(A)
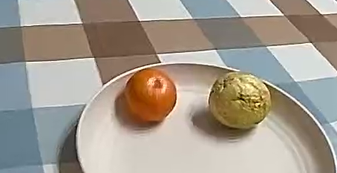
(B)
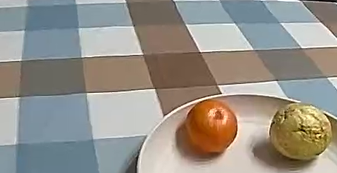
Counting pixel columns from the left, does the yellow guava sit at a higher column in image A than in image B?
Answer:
no
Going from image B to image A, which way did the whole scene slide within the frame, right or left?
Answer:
left
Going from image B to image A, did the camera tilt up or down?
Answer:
down
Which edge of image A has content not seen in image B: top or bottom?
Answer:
bottom
